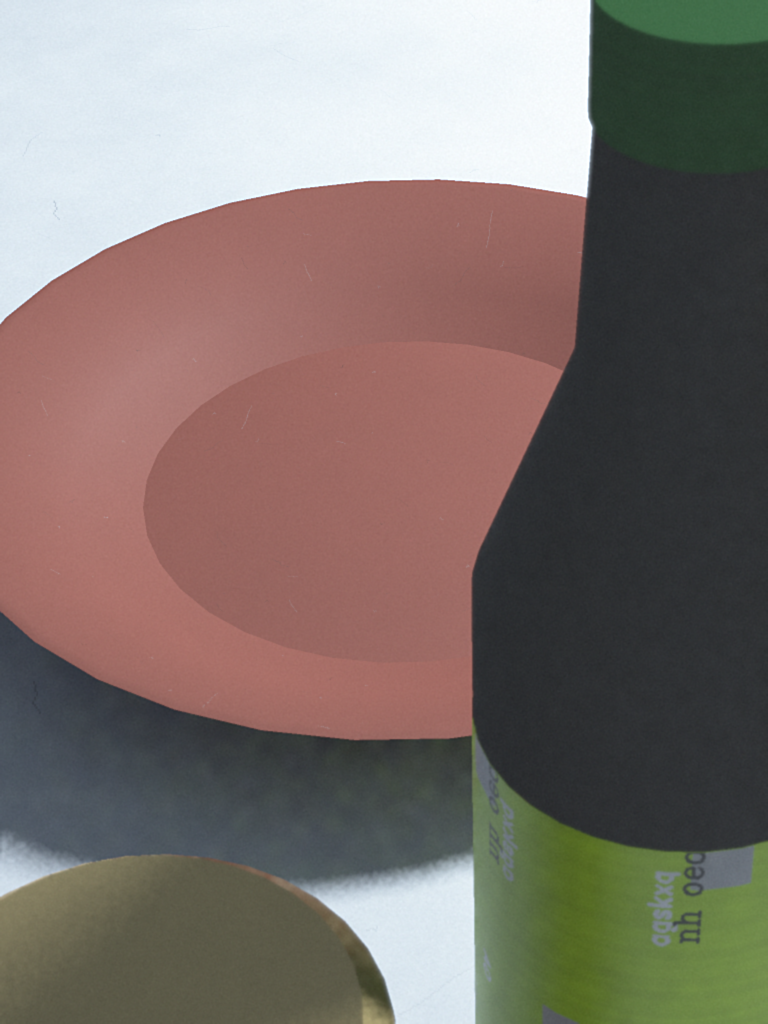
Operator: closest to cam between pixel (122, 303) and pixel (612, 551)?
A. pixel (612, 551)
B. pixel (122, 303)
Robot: A. pixel (612, 551)
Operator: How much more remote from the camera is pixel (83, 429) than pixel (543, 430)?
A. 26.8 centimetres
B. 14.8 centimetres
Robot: A. 26.8 centimetres
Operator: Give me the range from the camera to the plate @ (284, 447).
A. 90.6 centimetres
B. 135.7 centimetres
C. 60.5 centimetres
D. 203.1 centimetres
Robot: C. 60.5 centimetres
